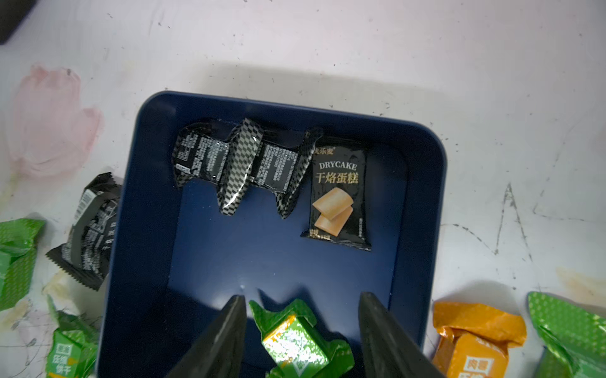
<question>A vertical line sweeps across the photo from right to left. Which does it reach last, the green packet at x=306, y=356 or the orange packet at x=480, y=331?</question>
<answer>the green packet</answer>
<question>Within the frame, could more equal-width items be lined up side by side to the left of the orange packet at x=480, y=331 than to its right?</question>
<answer>yes</answer>
<question>In image coordinates where y increases downward, which object has the smaller y value: the green packet at x=306, y=356 or the black packet at x=337, y=214?</question>
<answer>the black packet</answer>
